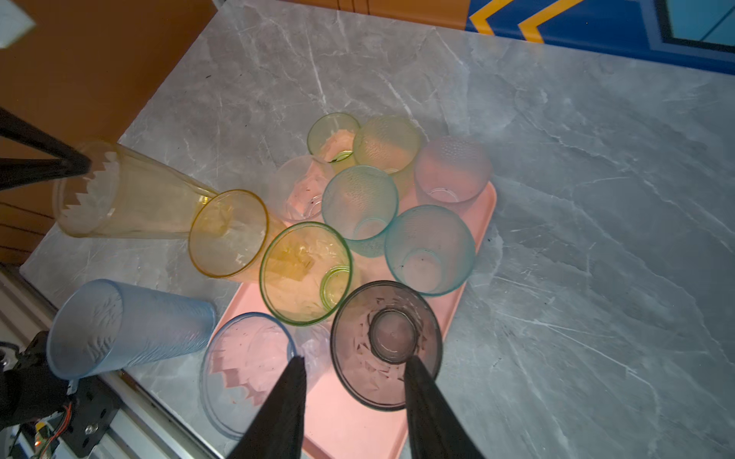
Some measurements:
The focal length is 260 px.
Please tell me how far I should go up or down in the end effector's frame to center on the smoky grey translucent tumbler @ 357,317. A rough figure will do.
8 centimeters down.
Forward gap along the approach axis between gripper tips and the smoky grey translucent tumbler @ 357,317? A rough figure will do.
11 centimeters.
